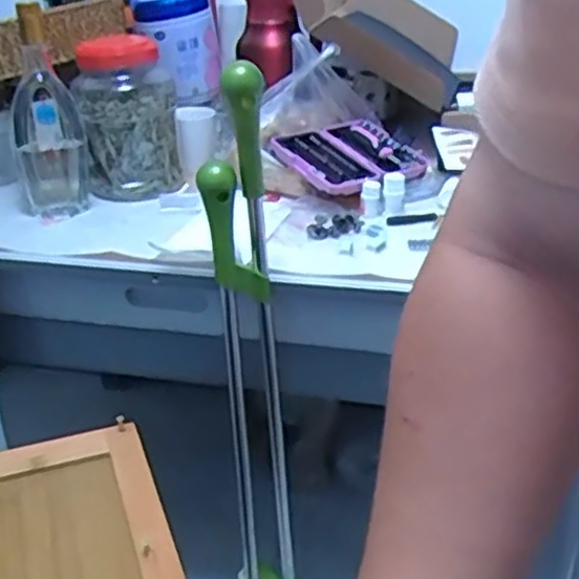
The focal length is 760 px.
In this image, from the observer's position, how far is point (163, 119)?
1.130 meters

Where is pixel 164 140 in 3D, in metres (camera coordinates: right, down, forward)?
(-0.187, -0.223, 1.134)

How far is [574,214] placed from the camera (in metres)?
0.288

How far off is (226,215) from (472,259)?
524 millimetres

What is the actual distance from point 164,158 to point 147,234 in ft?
0.643

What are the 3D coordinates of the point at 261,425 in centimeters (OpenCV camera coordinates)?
(-3.8, 18.6, 103.9)

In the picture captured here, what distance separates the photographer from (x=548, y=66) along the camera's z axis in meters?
0.267

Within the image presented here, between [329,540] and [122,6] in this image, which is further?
[329,540]

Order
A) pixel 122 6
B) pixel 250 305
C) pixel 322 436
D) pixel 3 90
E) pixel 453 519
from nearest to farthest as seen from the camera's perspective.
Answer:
pixel 453 519, pixel 250 305, pixel 3 90, pixel 122 6, pixel 322 436

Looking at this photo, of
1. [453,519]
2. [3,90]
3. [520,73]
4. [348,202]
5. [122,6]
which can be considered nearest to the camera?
[520,73]

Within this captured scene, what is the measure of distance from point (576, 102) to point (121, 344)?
869mm

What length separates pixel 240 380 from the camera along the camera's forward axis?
97.4cm

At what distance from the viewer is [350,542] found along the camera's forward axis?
1817 mm

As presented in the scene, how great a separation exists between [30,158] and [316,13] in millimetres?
492

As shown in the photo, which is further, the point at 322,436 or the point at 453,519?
the point at 322,436

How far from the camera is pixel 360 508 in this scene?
1.843m

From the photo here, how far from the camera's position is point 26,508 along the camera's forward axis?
24.68 inches

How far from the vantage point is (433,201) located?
108.0 centimetres

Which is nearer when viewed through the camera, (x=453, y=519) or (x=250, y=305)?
(x=453, y=519)

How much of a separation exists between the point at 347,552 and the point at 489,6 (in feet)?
4.095

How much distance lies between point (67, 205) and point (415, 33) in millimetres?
800

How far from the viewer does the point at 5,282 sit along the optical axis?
973mm

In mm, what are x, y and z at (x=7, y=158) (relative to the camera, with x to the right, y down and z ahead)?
(-437, -203, 1172)
